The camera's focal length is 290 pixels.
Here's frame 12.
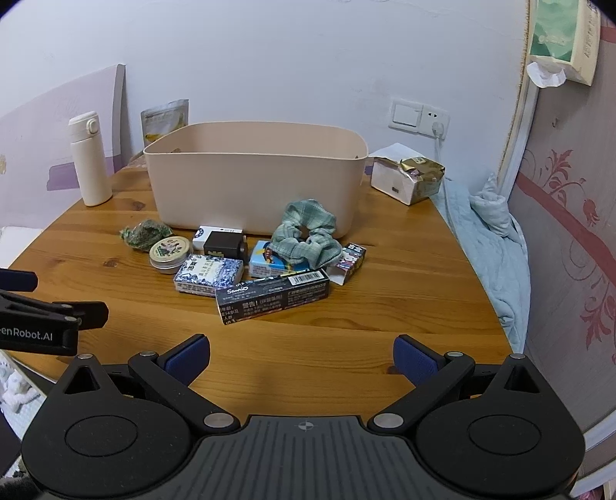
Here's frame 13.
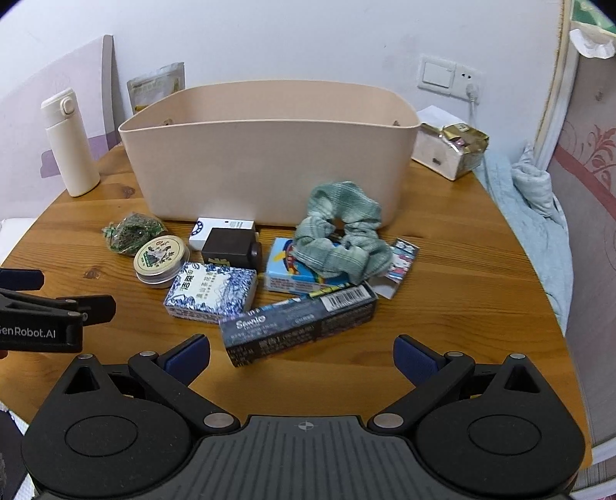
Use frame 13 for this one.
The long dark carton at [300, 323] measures 0.032 m across.
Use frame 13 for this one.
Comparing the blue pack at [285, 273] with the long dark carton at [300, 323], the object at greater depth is the blue pack.
